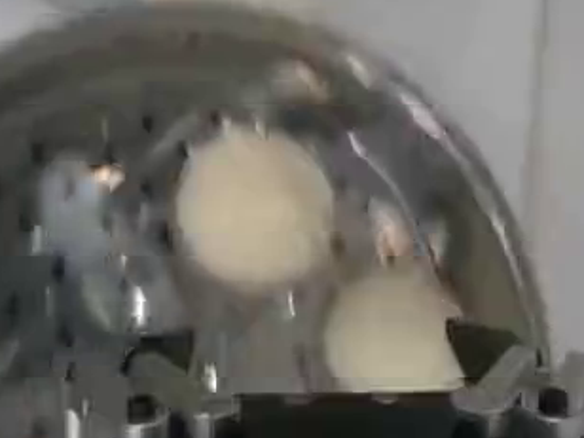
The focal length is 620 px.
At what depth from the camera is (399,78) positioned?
271 mm

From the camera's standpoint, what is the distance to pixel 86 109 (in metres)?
0.296

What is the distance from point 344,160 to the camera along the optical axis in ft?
1.073

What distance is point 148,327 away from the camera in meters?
0.291

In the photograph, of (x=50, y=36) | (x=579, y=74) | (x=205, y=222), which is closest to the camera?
(x=50, y=36)

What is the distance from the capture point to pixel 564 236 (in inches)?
20.57

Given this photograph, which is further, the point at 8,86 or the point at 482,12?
the point at 482,12

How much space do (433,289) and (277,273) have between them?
8.1 cm

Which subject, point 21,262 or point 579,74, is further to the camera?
point 579,74

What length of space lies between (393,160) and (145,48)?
0.132m

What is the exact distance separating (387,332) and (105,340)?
0.426 feet

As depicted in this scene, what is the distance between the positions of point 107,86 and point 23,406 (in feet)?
0.492

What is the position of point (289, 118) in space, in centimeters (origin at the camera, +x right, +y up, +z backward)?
(-0.1, 5.3, -32.4)

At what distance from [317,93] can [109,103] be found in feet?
0.333

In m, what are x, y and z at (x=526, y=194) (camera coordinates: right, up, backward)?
(0.212, 0.023, -0.558)

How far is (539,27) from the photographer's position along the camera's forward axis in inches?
23.20

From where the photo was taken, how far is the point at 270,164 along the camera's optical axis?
0.904 ft

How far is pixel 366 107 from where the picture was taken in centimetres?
28.8

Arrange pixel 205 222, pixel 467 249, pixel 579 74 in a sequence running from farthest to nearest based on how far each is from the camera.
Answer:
1. pixel 579 74
2. pixel 467 249
3. pixel 205 222

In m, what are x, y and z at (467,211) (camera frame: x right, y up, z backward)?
(0.084, 0.004, -0.294)

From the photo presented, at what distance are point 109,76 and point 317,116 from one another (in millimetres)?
106

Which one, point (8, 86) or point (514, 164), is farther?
point (514, 164)

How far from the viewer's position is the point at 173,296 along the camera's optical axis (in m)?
0.297
